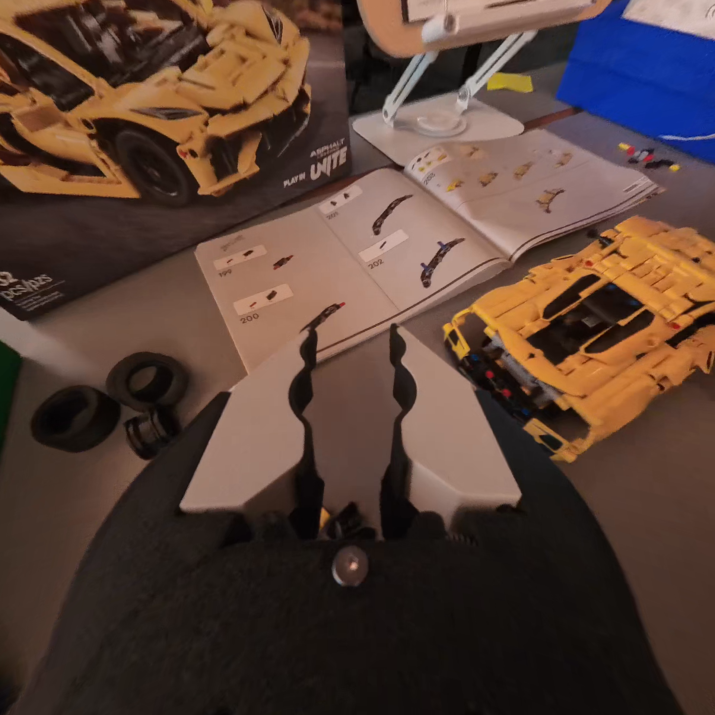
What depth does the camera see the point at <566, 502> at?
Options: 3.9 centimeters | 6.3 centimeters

6.3 centimeters

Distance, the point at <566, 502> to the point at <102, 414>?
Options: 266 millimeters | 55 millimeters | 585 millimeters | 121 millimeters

266 millimeters

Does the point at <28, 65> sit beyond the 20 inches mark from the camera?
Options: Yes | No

No

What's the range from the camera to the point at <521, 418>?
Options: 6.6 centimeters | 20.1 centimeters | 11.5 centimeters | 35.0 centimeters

20.1 centimeters

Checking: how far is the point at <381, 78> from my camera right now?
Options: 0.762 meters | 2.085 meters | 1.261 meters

2.085 meters

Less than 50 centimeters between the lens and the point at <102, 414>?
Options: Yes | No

Yes

